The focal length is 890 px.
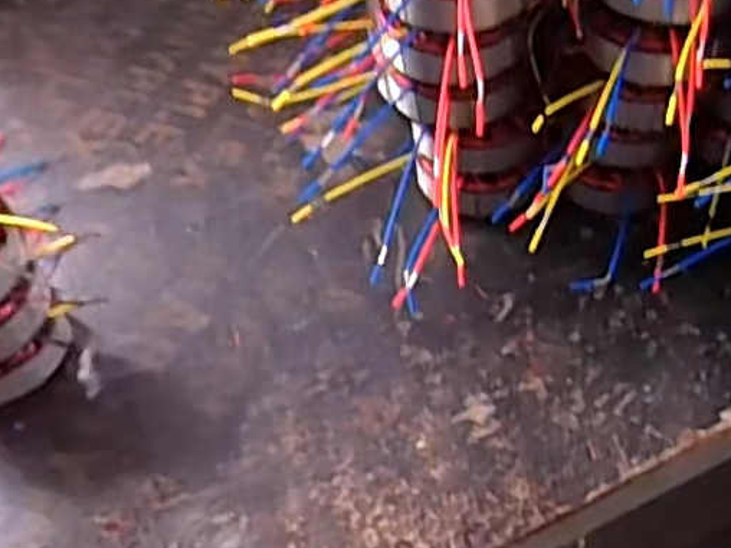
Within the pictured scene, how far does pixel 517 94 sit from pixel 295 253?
0.178 meters

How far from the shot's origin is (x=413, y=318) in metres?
0.562

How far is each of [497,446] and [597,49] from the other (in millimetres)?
238

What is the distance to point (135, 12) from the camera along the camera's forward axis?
0.785m

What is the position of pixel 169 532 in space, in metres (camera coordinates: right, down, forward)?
(-0.097, 0.134, 0.493)

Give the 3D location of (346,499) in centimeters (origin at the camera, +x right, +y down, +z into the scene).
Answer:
(-0.8, 12.2, 49.1)

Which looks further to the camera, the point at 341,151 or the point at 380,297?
the point at 341,151

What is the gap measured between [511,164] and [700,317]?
0.158 metres

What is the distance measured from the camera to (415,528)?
0.476 metres

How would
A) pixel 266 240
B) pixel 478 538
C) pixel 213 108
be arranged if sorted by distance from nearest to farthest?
pixel 478 538 < pixel 266 240 < pixel 213 108

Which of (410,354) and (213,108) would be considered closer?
(410,354)

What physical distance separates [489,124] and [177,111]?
0.258 metres

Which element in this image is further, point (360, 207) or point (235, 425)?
point (360, 207)

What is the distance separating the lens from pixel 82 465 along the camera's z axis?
0.523 meters

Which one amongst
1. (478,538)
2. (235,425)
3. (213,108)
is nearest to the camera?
(478,538)

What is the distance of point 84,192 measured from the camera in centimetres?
64.6

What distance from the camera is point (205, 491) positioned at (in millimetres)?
506

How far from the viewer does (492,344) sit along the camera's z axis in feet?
1.785

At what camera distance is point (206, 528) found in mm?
491

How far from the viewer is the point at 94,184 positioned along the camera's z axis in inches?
25.93

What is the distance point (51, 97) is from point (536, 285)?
0.393 m

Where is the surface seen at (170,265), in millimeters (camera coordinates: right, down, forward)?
(-118, -5, 608)
